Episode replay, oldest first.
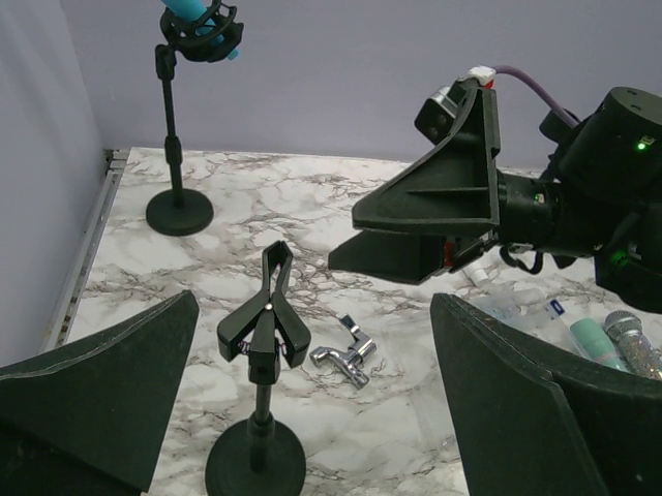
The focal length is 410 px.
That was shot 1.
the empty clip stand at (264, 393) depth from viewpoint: 29.2 centimetres
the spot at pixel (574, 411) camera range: 6.3 centimetres
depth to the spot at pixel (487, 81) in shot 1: 32.6 centimetres
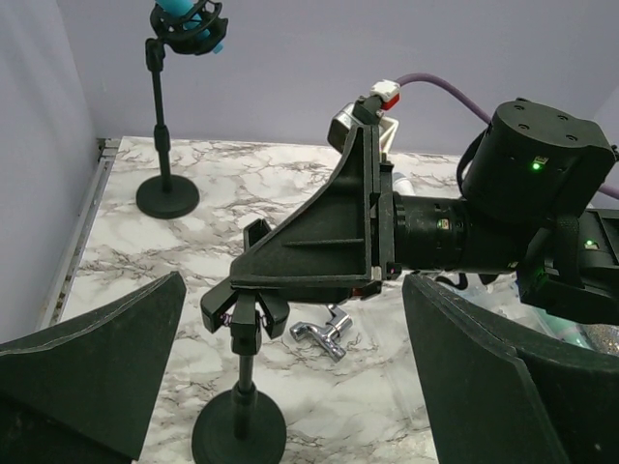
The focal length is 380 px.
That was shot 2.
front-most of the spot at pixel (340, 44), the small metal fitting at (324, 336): the small metal fitting at (324, 336)
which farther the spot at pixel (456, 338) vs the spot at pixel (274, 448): the spot at pixel (274, 448)
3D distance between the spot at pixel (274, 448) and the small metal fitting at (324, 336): 15.7 centimetres
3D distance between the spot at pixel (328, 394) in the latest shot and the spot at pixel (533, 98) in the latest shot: 84.5 centimetres
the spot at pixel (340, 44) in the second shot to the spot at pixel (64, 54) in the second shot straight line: 49.8 centimetres
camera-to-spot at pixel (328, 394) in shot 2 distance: 50.1 centimetres
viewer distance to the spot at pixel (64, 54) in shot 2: 64.4 centimetres
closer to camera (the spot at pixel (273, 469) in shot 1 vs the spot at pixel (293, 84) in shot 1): the spot at pixel (273, 469) in shot 1
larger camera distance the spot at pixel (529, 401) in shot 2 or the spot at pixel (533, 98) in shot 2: the spot at pixel (533, 98) in shot 2
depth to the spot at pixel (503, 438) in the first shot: 8.9 centimetres
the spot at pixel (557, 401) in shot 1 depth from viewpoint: 6.8 centimetres
